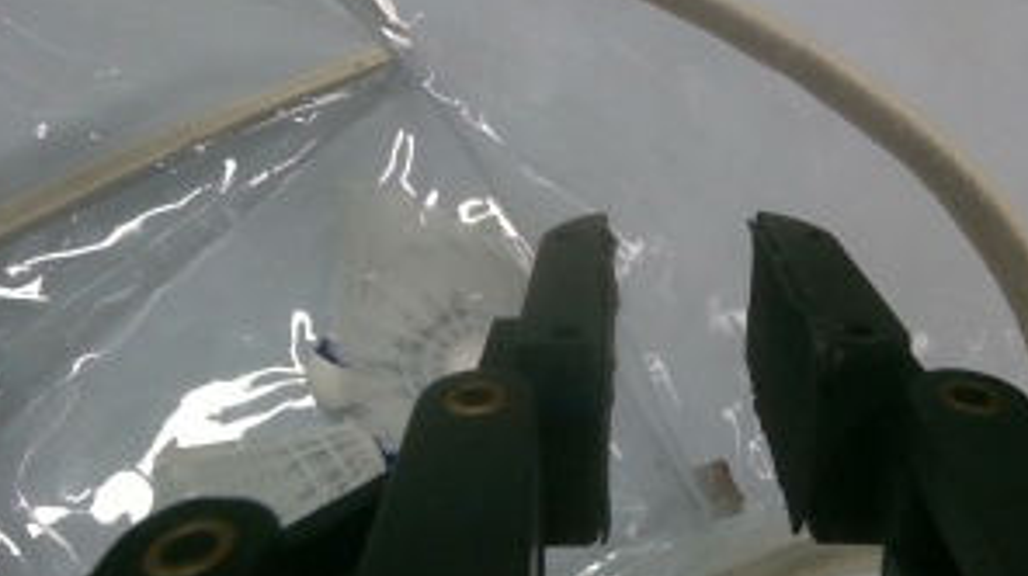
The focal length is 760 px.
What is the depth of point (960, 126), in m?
0.417
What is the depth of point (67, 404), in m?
0.252
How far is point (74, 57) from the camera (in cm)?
28.7
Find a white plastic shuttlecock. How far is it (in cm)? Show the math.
Location: (432, 275)
Edges: (377, 434), (447, 216)
Apparent size = sqrt((447 - 377)^2 + (434 - 216)^2) = 229 px
Actual size ≈ 8.9 cm
Depth = focal length * actual size / apparent size = 760 * 8.9 / 229 = 29.5 cm
